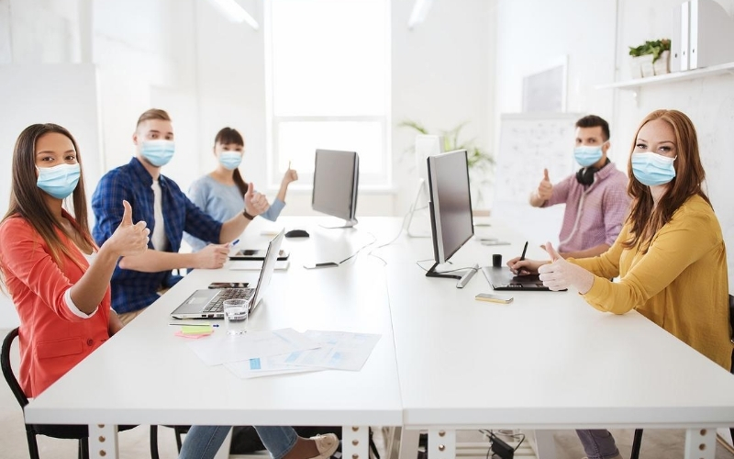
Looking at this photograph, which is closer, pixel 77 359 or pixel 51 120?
pixel 77 359

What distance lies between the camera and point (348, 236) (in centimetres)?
348

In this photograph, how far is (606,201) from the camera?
123 inches

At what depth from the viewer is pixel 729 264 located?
269cm

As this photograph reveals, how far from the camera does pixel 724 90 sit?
106 inches

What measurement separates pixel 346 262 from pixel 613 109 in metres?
1.97

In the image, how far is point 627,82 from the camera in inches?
127

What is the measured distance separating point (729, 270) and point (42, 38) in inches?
157

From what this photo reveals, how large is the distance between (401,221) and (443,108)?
2.61 metres

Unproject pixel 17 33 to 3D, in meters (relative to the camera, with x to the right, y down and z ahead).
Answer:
(-2.12, -1.19, 3.89)

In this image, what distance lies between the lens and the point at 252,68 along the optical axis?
20.6 ft

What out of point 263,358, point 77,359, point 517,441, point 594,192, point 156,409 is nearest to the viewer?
point 156,409

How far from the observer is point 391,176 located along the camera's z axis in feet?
21.2

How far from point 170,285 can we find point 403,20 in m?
4.16

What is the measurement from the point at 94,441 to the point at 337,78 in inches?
221

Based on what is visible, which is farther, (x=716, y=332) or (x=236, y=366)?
(x=716, y=332)

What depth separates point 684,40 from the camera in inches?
104

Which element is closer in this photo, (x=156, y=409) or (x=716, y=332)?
(x=156, y=409)

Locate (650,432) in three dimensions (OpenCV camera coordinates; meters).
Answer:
(1.22, 0.88, 2.76)

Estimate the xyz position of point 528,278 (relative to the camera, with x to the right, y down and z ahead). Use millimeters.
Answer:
(593, 181, 2357)

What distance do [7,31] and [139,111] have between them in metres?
1.12

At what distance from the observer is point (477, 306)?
205 centimetres

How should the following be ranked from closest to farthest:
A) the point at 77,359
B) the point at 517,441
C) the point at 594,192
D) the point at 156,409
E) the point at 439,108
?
1. the point at 156,409
2. the point at 77,359
3. the point at 517,441
4. the point at 594,192
5. the point at 439,108
